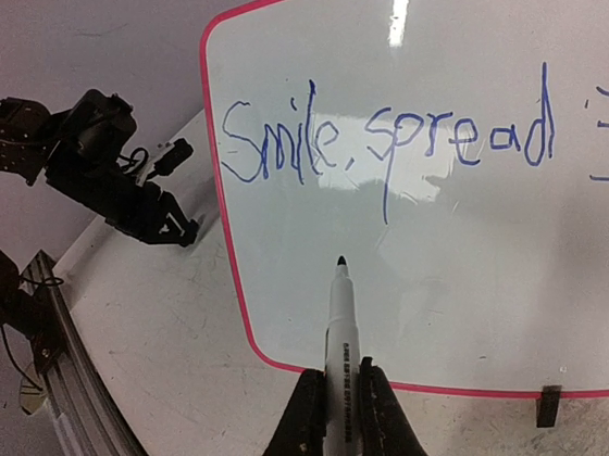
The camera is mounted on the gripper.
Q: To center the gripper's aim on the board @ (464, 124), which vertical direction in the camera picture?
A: Up.
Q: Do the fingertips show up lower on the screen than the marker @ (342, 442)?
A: No.
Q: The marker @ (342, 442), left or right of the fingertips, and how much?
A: 2 mm left.
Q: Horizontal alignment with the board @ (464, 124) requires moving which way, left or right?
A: Right.
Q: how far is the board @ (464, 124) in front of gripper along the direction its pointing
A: 114 mm.
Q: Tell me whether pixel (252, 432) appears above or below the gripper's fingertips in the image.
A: Below.
